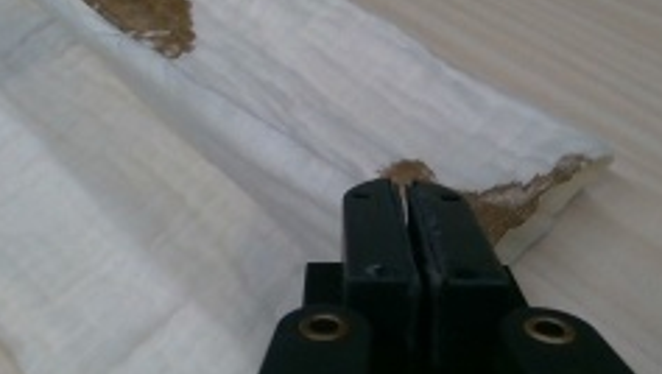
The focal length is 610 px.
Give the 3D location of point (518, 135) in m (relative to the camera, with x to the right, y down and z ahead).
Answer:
(0.060, -0.017, 0.195)

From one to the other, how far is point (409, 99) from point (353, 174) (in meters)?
0.038

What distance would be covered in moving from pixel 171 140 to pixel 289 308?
0.074m

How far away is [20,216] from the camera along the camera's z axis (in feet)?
0.631

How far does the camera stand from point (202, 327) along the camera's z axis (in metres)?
0.168

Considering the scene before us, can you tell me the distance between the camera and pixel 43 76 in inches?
8.87

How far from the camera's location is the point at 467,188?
186mm

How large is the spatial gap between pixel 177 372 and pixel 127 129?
88 mm

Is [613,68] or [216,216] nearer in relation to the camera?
[216,216]

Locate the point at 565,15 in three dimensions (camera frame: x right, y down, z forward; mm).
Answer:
(88, -64, 225)

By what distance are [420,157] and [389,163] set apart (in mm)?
10

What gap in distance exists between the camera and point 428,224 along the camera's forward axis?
8.8cm

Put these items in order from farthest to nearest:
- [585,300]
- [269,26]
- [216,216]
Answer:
[269,26]
[216,216]
[585,300]

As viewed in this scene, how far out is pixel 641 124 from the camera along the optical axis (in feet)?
0.641

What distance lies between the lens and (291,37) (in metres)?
0.228

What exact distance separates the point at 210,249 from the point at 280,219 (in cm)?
2.2

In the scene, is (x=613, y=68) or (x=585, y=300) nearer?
(x=585, y=300)

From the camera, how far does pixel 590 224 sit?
0.177 m

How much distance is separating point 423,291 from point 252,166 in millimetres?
112

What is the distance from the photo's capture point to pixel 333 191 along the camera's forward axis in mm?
173

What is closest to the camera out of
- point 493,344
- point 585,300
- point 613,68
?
point 493,344

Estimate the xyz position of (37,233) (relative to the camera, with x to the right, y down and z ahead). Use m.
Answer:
(-0.091, 0.014, 0.189)

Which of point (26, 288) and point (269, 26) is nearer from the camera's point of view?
point (26, 288)
